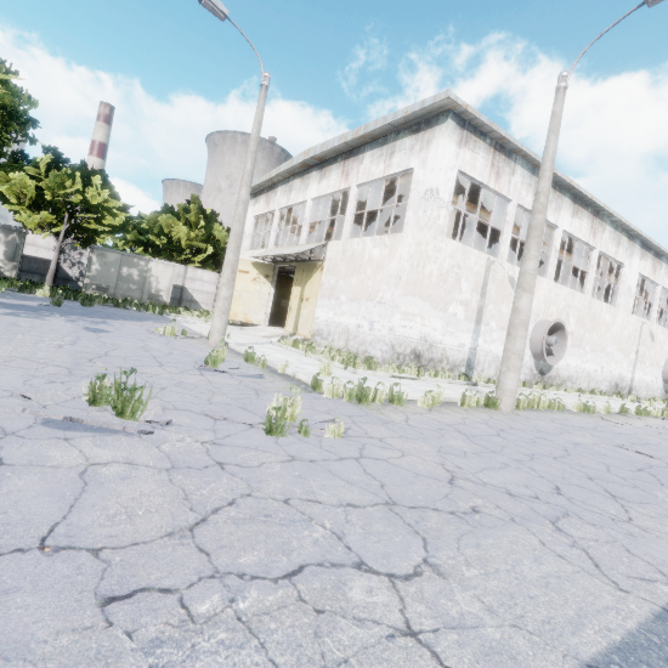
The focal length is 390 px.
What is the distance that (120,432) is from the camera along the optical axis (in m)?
3.80

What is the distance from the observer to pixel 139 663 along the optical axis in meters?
1.53

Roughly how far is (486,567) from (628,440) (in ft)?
29.8

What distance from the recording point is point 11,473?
2686 mm

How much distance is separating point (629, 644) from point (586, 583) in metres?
0.55

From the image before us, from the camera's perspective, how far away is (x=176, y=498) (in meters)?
2.83

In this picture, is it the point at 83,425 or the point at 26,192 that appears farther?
the point at 26,192

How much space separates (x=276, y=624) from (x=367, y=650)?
17.2 inches

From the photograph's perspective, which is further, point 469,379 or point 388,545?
point 469,379

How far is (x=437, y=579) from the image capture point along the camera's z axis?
2.56m

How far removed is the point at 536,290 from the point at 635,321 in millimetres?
12025

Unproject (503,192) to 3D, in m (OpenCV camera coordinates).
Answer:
(7.07, -5.99, 16.39)

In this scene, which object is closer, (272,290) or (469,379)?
(469,379)

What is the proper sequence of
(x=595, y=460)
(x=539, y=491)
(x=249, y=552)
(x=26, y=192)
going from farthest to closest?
(x=26, y=192), (x=595, y=460), (x=539, y=491), (x=249, y=552)

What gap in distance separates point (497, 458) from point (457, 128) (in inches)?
512

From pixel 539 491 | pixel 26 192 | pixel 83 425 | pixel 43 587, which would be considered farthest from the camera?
pixel 26 192

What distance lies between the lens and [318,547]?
8.62 feet

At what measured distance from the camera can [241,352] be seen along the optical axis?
11.8m

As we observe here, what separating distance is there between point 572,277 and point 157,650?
45.5m

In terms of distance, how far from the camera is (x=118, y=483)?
2.85 meters

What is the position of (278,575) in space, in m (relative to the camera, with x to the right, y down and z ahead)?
(-0.32, 1.36, 2.27)

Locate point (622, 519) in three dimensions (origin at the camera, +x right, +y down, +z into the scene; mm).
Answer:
(2993, 1912, 4331)

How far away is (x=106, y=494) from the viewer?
268cm
